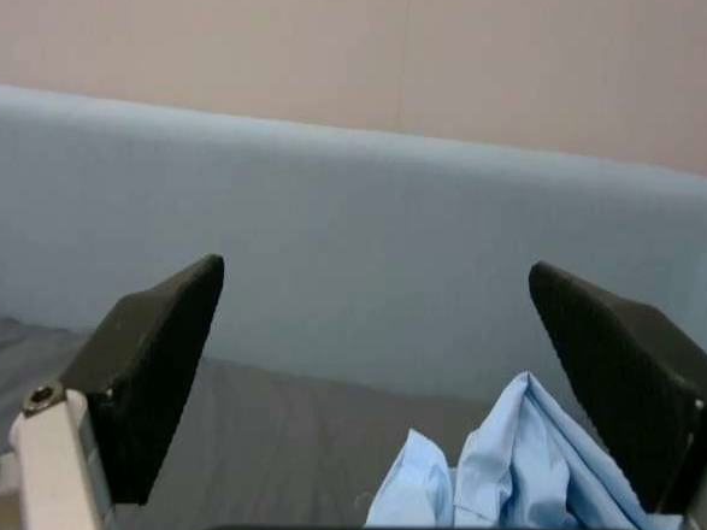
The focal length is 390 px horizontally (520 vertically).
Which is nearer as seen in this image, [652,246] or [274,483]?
[274,483]

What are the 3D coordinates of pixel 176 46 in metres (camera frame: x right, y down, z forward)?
(-0.392, -0.362, 0.863)

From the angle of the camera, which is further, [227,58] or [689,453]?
[227,58]

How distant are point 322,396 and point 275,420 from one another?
0.100 metres

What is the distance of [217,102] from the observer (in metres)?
0.883

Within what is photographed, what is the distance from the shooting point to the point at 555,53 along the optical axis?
797 mm

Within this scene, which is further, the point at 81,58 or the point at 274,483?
the point at 81,58

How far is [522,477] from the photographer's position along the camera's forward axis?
431 mm

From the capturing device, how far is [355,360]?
81.6 centimetres

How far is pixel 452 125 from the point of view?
0.847 metres

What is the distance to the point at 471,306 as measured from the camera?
0.774m

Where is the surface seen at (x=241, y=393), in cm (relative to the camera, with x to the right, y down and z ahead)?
(-19.6, 16.8, 67.8)

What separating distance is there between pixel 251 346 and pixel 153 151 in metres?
0.355

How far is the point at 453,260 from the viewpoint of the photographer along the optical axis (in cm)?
76.1

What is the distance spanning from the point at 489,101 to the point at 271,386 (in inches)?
24.15

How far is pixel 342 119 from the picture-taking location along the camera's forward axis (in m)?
0.866

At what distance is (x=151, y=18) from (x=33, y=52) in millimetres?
303

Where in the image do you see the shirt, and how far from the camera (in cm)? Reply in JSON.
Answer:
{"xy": [504, 471], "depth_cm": 43.3}
